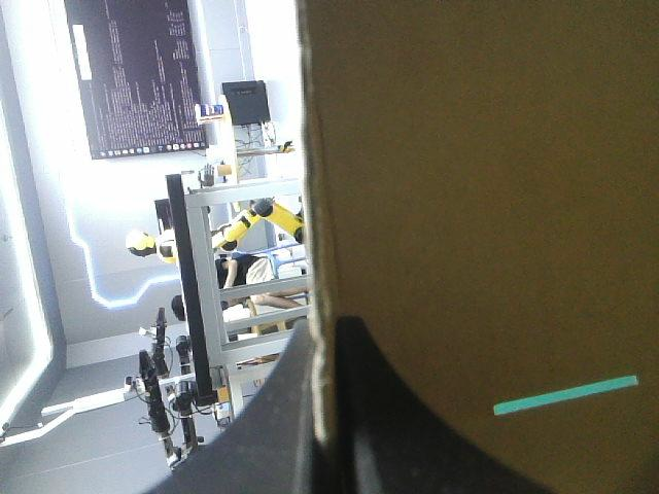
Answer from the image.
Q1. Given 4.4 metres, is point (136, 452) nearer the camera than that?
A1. Yes.

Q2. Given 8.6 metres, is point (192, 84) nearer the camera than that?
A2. Yes.

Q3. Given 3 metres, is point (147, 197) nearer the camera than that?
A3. No.

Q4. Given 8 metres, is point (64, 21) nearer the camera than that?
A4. Yes.

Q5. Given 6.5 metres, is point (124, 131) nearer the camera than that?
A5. Yes.

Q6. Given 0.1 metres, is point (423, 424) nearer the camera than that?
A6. Yes.

